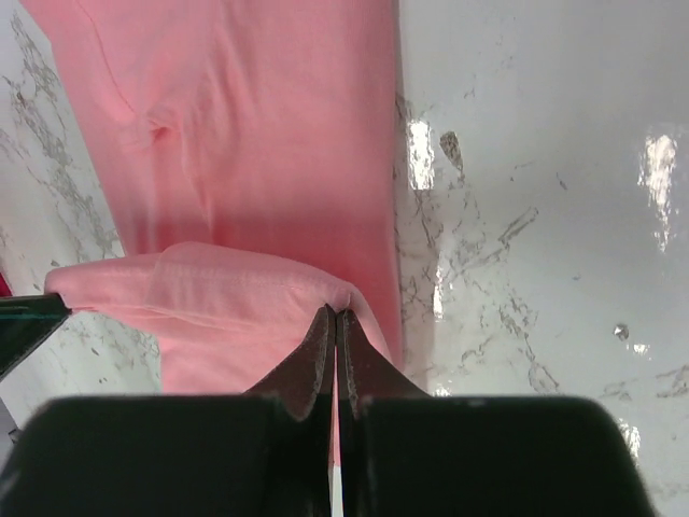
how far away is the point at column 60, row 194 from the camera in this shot approx. 31.2 centimetres
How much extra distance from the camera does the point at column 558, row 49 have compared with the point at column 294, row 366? approx. 4.0 centimetres
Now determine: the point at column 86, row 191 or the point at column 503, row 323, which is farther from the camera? the point at column 86, row 191
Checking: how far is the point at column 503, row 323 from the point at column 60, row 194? approx. 31.9 centimetres
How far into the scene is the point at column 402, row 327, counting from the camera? approx. 20.8 centimetres
